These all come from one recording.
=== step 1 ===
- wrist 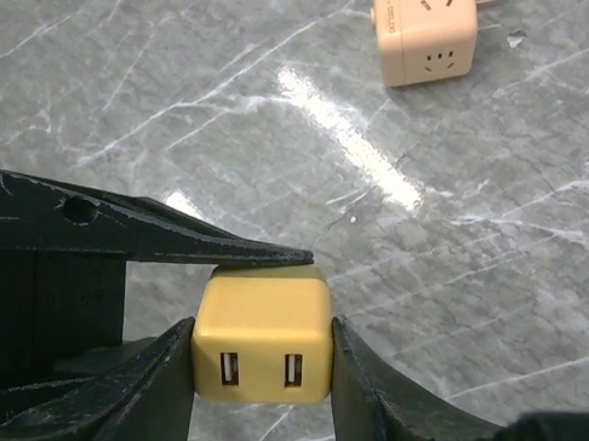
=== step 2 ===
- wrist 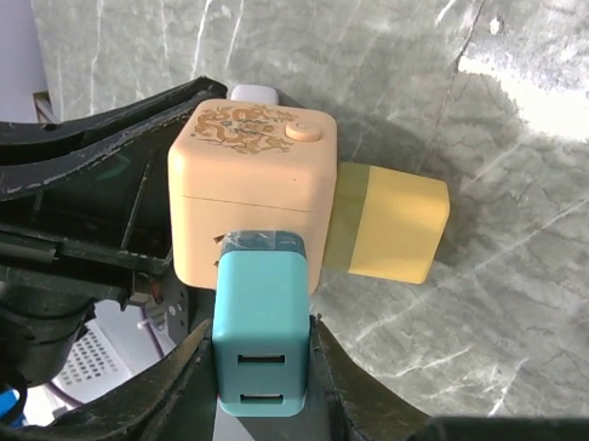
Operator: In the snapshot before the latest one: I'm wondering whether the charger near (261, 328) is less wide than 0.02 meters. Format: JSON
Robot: {"answer": false}
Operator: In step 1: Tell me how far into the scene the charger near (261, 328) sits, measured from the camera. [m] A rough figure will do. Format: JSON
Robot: {"answer_m": 0.13}
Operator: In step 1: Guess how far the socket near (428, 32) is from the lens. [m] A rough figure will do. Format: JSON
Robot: {"answer_m": 0.28}
